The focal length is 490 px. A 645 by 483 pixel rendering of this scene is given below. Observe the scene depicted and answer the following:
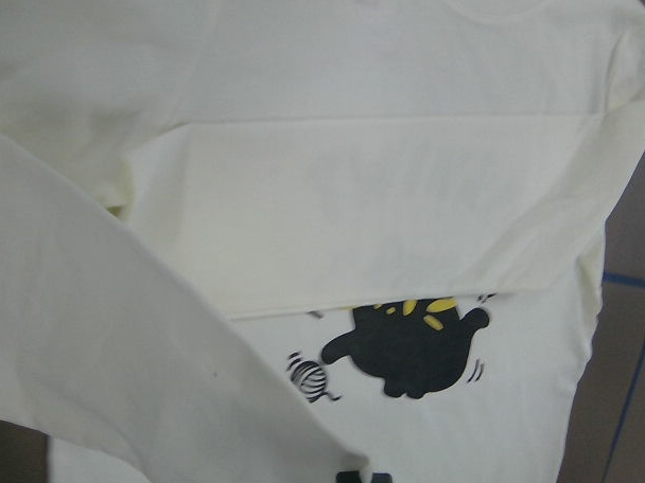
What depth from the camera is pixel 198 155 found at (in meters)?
0.301

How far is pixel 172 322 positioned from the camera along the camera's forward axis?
7.78 inches

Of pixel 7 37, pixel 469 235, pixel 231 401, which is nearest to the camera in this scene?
pixel 231 401

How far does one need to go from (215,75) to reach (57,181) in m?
0.126

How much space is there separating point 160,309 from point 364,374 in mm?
218

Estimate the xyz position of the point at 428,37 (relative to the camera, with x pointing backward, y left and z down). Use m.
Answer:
(-0.358, -0.077, -0.149)

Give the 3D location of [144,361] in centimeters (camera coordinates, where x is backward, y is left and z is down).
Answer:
(-19.8, 7.1, 4.8)

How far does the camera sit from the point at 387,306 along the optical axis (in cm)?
37.9

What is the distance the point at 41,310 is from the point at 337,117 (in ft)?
0.705

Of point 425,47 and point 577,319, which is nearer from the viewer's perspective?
point 425,47

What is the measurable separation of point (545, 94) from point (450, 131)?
102 millimetres

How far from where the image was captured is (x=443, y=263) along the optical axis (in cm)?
39.5

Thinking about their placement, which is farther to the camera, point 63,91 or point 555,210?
point 555,210

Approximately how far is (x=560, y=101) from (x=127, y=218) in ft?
1.178

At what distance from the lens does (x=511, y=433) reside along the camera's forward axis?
0.464 meters

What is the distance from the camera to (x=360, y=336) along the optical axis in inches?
14.69

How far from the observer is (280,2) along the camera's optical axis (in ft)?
1.018

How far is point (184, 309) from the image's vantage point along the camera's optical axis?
19.8 cm

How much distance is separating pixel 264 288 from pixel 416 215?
130mm

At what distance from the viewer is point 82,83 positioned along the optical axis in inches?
10.47

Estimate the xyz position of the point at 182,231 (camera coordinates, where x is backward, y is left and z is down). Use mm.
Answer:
(-303, 85, -6)

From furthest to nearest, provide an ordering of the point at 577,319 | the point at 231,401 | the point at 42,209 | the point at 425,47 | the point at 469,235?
the point at 577,319, the point at 469,235, the point at 425,47, the point at 42,209, the point at 231,401

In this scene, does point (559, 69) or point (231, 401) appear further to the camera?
point (559, 69)
